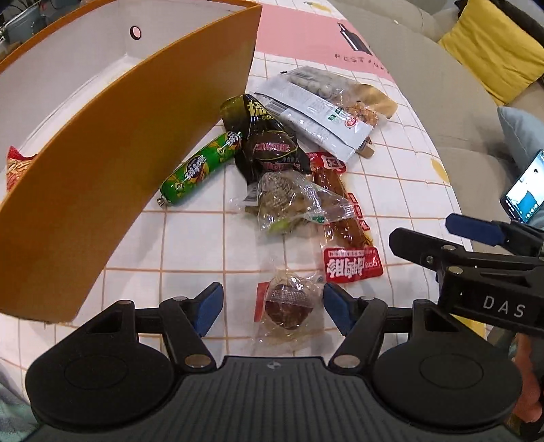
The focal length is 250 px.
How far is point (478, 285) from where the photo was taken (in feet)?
0.252

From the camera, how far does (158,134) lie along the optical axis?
0.155 metres

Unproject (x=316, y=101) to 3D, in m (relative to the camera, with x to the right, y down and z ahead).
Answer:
(0.046, -0.136, 0.248)

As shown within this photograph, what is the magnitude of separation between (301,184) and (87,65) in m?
0.318

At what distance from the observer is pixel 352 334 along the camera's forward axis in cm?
7.4

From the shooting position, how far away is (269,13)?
398mm

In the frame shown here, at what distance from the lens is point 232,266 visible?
0.188m

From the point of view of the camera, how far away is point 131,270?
0.169m

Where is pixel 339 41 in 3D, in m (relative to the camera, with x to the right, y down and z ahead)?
(0.132, -0.368, 0.392)

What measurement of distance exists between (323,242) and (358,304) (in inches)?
4.30

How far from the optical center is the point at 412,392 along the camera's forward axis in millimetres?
43

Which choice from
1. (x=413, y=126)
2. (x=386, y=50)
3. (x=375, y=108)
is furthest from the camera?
(x=386, y=50)

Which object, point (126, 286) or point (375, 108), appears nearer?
point (126, 286)

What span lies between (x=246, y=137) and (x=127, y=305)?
0.561ft

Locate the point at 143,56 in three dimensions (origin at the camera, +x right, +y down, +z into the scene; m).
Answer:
(-0.176, -0.233, 0.254)

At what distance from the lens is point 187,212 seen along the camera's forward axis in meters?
0.197

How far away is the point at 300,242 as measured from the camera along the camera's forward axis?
0.677 ft

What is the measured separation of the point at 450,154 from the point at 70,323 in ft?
1.767

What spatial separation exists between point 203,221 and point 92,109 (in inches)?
4.89

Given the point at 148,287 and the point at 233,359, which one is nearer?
the point at 233,359

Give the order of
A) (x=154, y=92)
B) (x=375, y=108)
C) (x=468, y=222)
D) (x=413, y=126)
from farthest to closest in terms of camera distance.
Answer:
1. (x=413, y=126)
2. (x=375, y=108)
3. (x=468, y=222)
4. (x=154, y=92)

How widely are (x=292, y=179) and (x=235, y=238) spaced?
0.209 ft

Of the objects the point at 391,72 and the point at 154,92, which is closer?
the point at 154,92
